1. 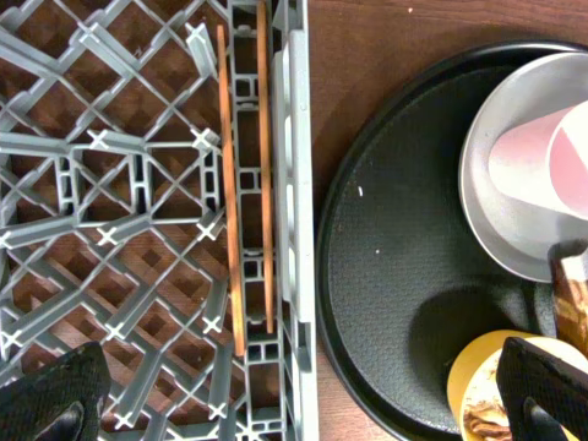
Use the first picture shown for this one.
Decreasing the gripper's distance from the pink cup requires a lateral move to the right.
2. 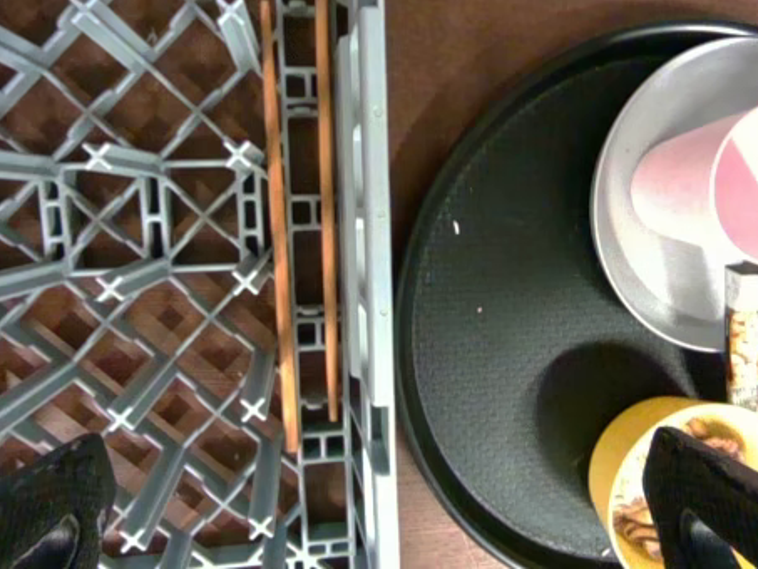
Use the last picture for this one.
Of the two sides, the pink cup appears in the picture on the right.
